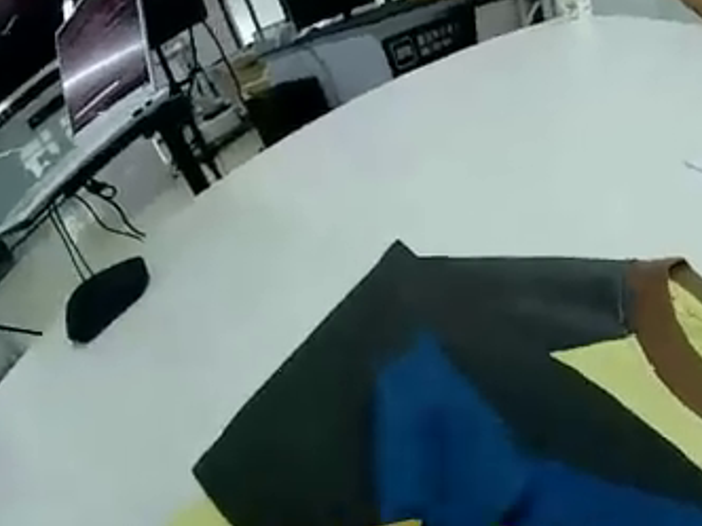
camera to the T-shirt seen at 645,495 distance pls
(in millimetres)
98mm
does the surface at 220,320 exceed 160mm in distance from the camera
(Y/N)
Y
For this photo, is the surface at 620,142 or the surface at 115,277 closer to the camera?
The surface at 620,142
which of the surface at 688,334 and the surface at 597,87 does the camera see from farther away
The surface at 597,87
What's the distance from my viewpoint to the surface at 400,220? (in millimetres)
286mm
I need to know if the surface at 571,393 is closer than 170mm to the camera. (Y/N)
Y
Distance, the surface at 688,334 to the surface at 597,87? (in millimetres)
336mm
